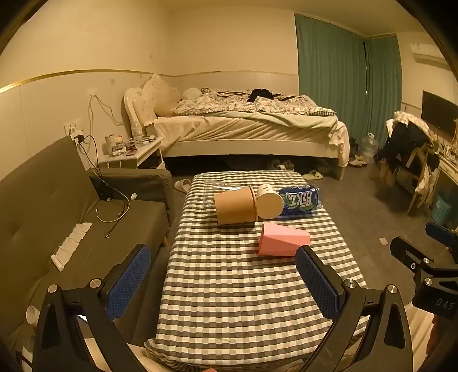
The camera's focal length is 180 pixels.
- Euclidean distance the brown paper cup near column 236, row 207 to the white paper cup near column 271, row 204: 9 cm
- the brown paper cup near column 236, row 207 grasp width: 9 cm
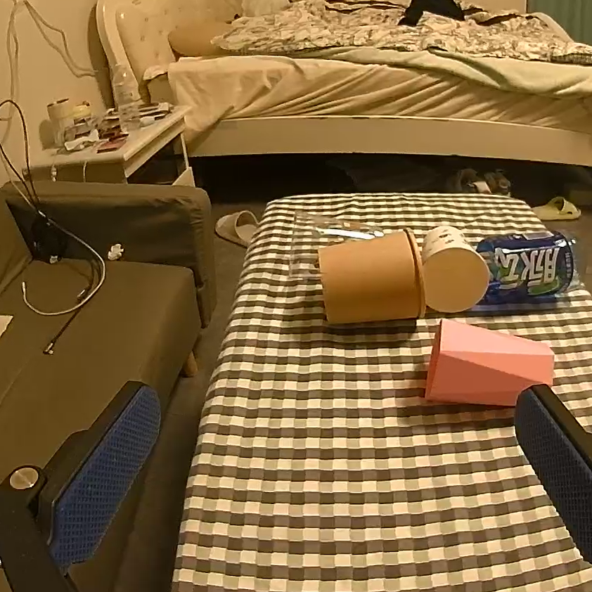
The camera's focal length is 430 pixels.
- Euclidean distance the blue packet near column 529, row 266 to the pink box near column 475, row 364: 15 cm
